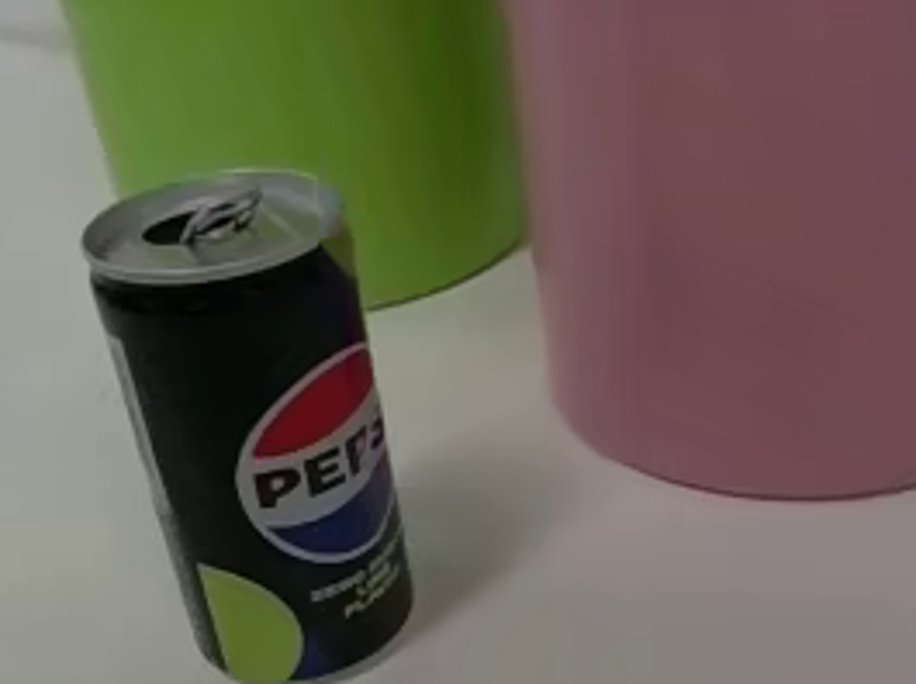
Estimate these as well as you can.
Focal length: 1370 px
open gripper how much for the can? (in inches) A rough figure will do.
2 inches.
